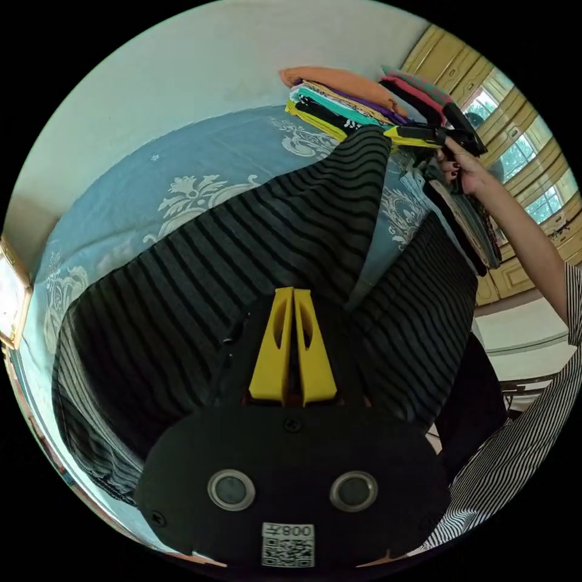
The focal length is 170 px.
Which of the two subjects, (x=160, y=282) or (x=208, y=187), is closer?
(x=160, y=282)

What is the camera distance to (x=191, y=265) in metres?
0.21

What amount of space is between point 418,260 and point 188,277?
451mm

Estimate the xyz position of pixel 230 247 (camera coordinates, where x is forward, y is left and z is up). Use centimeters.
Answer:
(23.4, 9.3, 7.0)

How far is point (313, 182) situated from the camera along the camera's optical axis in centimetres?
31.8

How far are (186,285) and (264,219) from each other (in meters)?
0.16

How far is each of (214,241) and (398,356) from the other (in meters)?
0.34

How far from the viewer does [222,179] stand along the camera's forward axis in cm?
28.1

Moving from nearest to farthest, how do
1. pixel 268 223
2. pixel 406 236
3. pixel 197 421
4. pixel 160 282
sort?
pixel 197 421
pixel 160 282
pixel 268 223
pixel 406 236

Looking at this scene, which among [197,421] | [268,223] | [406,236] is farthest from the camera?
[406,236]

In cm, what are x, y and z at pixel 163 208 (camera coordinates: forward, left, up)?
(23.8, 24.2, 16.3)

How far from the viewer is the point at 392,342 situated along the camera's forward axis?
24.9cm

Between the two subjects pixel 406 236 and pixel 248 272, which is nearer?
pixel 248 272

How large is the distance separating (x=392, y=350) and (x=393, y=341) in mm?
16

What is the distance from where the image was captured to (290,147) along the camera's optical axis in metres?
0.36

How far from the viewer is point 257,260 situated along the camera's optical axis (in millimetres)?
233

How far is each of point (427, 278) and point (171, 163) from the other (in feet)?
2.15

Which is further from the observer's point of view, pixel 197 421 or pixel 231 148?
pixel 231 148

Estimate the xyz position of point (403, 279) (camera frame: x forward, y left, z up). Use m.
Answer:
(0.297, -0.216, 0.032)

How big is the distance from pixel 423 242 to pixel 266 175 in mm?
412

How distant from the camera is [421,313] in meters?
0.28

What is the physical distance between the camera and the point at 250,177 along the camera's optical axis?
0.30m

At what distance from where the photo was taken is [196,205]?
0.834 feet
